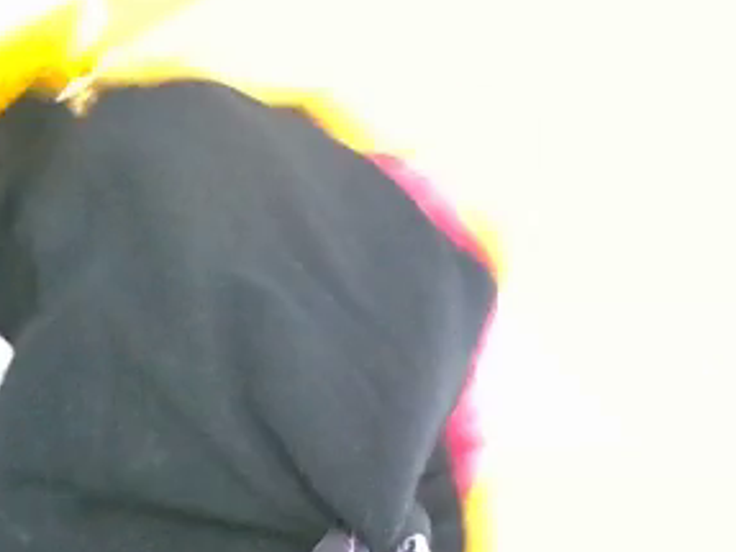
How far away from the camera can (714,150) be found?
1.362 ft

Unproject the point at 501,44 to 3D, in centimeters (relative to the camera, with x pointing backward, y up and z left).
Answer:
(-40.3, 9.0, -5.3)

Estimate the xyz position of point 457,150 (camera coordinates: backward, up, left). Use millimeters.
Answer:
(-393, 48, -35)

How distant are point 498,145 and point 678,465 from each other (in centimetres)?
14.7

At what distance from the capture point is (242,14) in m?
0.384

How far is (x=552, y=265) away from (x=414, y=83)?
0.290 feet

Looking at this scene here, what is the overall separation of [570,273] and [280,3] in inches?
5.92

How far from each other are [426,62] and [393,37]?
0.052 ft

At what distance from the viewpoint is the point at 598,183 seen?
40.3 centimetres

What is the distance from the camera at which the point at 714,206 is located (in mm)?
411

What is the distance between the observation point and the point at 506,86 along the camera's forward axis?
1.316 ft

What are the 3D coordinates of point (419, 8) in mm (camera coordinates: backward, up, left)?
(-398, 102, -20)

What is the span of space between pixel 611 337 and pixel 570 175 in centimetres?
6.6

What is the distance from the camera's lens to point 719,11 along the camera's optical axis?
1.395 feet

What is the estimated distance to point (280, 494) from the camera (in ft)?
0.558

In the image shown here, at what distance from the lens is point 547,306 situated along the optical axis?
390mm

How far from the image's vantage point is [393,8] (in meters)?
0.396
